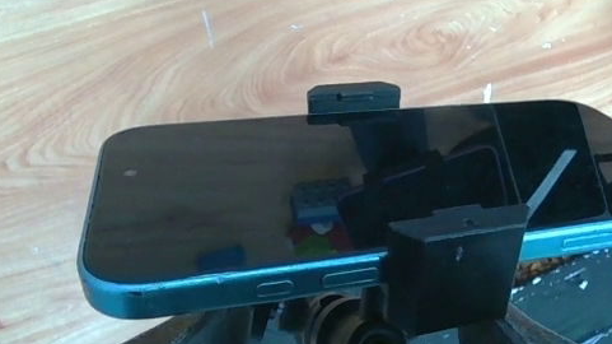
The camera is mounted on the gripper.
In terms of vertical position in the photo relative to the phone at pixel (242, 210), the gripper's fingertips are further down.
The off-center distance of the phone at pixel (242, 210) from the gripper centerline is 0.9 in left.
